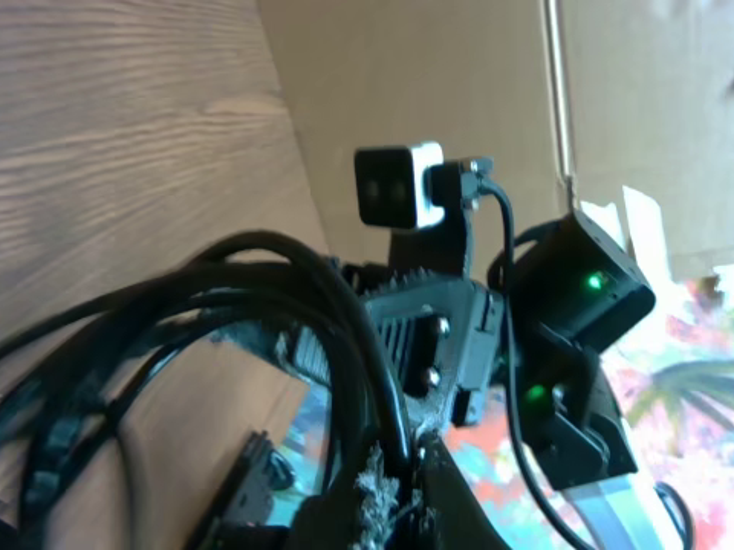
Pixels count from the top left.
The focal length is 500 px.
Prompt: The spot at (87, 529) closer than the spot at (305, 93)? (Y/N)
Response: Y.

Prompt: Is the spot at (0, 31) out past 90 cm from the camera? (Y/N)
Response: N.

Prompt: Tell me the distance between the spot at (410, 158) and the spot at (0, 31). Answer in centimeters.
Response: 34.6 cm.

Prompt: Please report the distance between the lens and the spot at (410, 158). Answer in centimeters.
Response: 22.4 cm.

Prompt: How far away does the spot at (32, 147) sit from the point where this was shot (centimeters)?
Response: 39.1 cm.

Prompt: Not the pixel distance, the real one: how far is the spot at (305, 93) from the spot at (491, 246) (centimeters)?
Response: 40.4 cm.

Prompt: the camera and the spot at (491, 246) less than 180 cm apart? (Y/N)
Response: Y.

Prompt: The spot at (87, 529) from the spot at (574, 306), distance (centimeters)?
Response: 38.6 cm.

